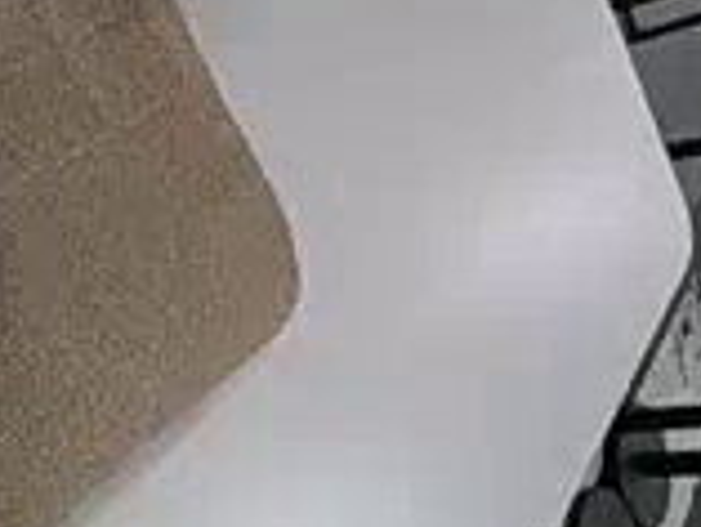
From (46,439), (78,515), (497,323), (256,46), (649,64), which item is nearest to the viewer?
(46,439)

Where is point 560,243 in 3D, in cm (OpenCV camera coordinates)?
(12.8, -1.3, 60.5)

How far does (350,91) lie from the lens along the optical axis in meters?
0.461

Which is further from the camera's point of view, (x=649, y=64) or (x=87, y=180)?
(x=649, y=64)

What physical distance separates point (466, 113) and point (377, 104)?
0.084 m

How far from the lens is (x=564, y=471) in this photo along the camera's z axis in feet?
1.830

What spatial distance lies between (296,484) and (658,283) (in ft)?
1.350

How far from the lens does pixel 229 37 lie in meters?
0.401

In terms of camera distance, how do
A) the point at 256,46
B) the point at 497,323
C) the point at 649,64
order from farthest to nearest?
the point at 649,64, the point at 497,323, the point at 256,46

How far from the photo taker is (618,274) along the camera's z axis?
66.3cm

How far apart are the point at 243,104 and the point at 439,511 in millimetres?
209

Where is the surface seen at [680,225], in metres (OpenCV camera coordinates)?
(0.258, -0.031, 0.774)

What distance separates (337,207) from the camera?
0.438 m

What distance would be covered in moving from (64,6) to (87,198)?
0.058 metres

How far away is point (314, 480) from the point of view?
1.304 ft

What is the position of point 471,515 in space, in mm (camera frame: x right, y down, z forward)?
(57, 120, 480)

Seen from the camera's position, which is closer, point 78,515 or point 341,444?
point 78,515

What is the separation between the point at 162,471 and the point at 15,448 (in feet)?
0.341

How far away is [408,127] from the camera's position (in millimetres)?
492

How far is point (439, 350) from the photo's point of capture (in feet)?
1.586

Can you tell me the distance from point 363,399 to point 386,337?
0.112ft

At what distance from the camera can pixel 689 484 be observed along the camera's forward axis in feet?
9.152

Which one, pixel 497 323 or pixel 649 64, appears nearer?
pixel 497 323
